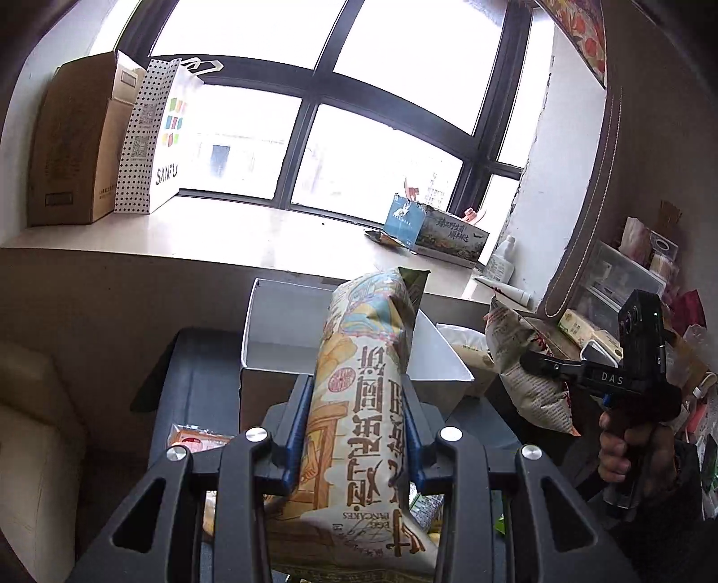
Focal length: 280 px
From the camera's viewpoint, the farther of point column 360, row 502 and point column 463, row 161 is point column 463, row 161.
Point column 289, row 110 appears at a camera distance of seventy-five centimetres.
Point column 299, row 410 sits nine centimetres from the camera.
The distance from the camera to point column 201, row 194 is seventy-eight centimetres.
